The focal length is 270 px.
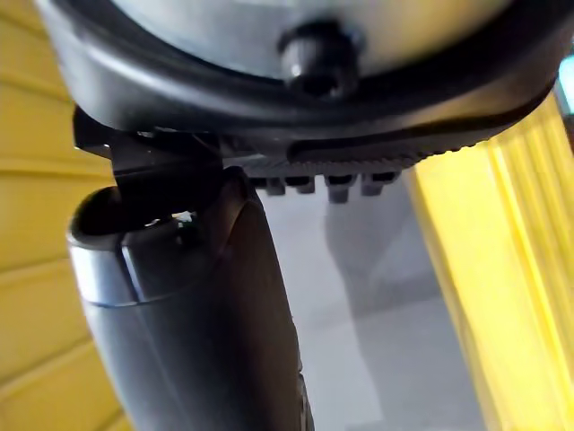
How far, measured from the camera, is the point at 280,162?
3.25 inches

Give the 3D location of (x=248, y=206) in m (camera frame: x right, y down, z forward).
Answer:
(-0.012, -0.003, 0.076)

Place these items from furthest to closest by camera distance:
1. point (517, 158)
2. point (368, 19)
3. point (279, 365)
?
1. point (517, 158)
2. point (279, 365)
3. point (368, 19)

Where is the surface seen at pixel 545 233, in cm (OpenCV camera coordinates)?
(16.4, 0.9, 17.3)

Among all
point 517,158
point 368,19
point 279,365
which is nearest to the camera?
point 368,19

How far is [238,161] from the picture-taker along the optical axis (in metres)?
0.08

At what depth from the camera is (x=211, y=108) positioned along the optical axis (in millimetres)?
60

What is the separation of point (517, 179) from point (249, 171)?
6.95 inches

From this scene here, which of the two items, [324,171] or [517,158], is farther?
[517,158]

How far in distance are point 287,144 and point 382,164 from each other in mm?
32

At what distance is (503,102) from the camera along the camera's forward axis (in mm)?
64

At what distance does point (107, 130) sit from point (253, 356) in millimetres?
69

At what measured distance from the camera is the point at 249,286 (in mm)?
70

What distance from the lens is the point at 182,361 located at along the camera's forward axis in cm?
6.1

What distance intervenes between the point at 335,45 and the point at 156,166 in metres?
0.05

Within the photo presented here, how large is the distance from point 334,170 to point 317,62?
0.127ft

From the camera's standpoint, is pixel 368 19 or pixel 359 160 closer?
pixel 368 19

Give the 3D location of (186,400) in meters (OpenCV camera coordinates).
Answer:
(-0.025, 0.043, 0.064)

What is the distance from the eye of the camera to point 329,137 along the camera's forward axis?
0.06 m

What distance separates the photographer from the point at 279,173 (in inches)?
3.60

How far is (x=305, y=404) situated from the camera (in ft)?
0.33

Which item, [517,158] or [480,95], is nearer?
[480,95]

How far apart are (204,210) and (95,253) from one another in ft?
0.08
